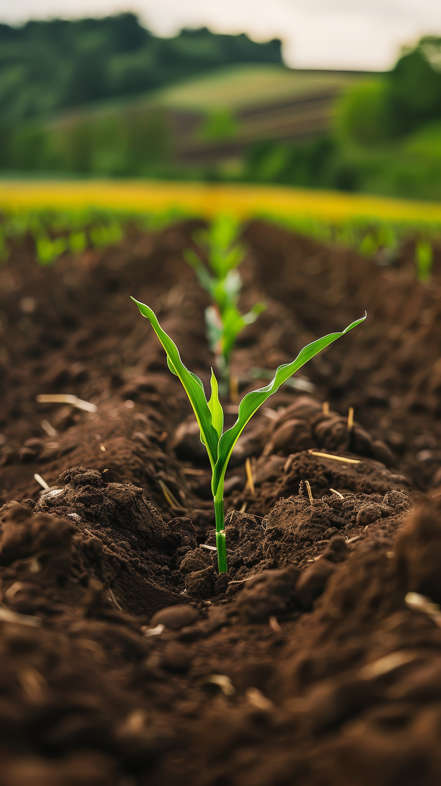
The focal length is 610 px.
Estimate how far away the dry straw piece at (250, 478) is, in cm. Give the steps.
Opposite edges: (249, 458), (249, 492)
Physical span ≈ 12.1 cm
Span in pixels = 492 - 458 = 34 px
Depth = focal length * physical span / span in pixels = 610 * 12.1 / 34 = 217.1 cm
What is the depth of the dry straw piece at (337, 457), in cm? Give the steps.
Opposite edges: (308, 451), (359, 463)
Physical span ≈ 18.7 cm
Span in pixels = sqrt((359 - 308)^2 + (463 - 451)^2) = 52 px
Depth = focal length * physical span / span in pixels = 610 * 18.7 / 52 = 219.4 cm
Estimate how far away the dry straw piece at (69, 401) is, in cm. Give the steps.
Opposite edges: (36, 395), (97, 406)
Physical span ≈ 33.2 cm
Span in pixels = sqrt((97 - 36)^2 + (406 - 395)^2) = 62 px
Depth = focal length * physical span / span in pixels = 610 * 33.2 / 62 = 326.6 cm
